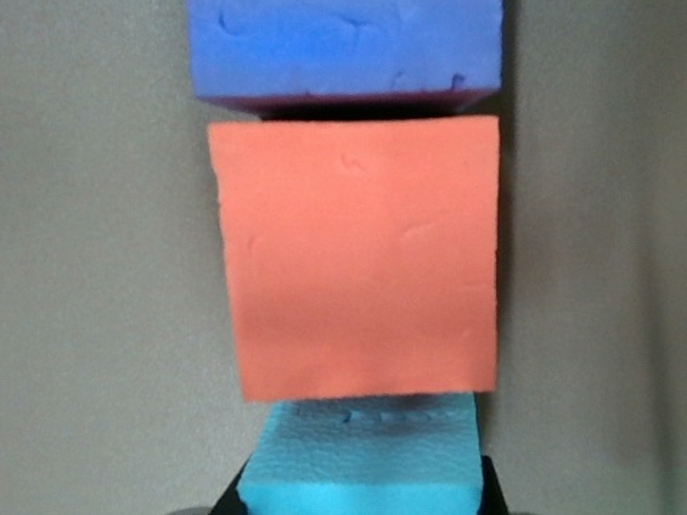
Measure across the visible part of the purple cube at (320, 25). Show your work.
Real size ≈ 6.1 cm
Edge pixels: (188, 25), (501, 25)
Size in the image = 501 - 188 = 313 px
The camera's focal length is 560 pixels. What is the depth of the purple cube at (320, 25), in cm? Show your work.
Distance = focal length * real size / size in the image = 560 * 6.1 / 313 = 10.9 cm
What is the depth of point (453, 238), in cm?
12.3
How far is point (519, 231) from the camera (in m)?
0.179
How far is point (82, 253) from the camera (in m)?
0.170
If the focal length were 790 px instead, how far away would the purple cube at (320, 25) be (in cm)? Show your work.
Distance = focal length * real size / size in the image = 790 * 6.1 / 313 = 15.4 cm
